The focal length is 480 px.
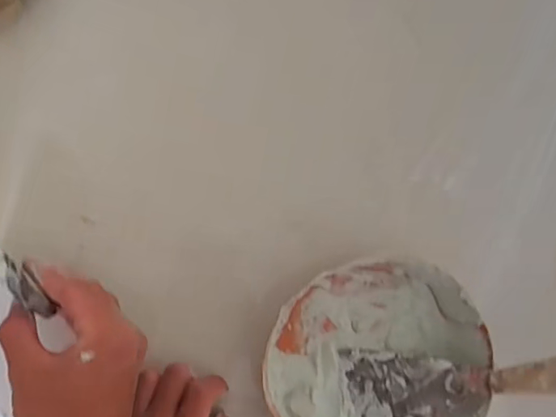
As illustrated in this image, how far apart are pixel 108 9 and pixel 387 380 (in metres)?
0.362

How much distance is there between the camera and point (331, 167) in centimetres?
43.7

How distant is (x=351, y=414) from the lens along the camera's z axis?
37.2 cm

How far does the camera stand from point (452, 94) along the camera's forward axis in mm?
427

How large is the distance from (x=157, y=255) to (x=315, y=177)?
6.14 inches

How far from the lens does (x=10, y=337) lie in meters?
0.287

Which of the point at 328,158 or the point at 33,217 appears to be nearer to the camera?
the point at 33,217

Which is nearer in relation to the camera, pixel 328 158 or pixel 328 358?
pixel 328 358

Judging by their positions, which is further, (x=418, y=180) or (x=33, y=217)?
(x=418, y=180)

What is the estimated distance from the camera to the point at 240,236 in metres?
0.437

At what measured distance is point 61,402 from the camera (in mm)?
268

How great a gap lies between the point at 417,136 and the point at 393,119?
2.5 cm

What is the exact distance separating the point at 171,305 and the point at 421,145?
0.259 m

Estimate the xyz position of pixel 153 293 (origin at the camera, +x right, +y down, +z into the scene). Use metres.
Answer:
(-0.109, 0.075, 0.414)

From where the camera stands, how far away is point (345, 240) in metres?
0.432

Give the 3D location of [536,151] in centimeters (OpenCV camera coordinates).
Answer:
(23.6, -4.9, 44.7)

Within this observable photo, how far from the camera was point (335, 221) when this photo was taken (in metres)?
0.435

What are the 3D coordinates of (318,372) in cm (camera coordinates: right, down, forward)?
(3.3, 13.4, 37.7)

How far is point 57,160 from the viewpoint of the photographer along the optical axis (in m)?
0.376
